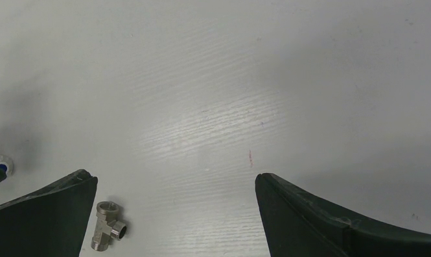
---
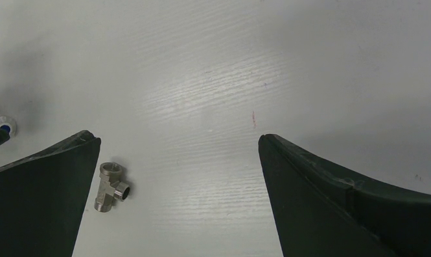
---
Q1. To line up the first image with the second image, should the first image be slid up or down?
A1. up

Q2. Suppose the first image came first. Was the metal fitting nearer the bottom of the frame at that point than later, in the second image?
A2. yes

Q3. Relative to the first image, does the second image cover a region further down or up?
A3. down

